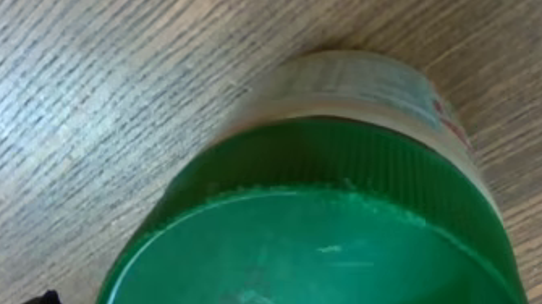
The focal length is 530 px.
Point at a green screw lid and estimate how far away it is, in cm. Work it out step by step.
Pixel: (313, 301)
Edges: (112, 270), (515, 270)
Apparent span = 515 - 112 = 403 px
Actual span ≈ 5.6 cm
Distance from the camera = focal length · actual span / apparent span = 530 · 5.6 / 403 = 7.4 cm
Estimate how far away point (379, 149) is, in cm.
7.7
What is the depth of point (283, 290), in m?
0.071
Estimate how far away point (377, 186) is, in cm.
6.8
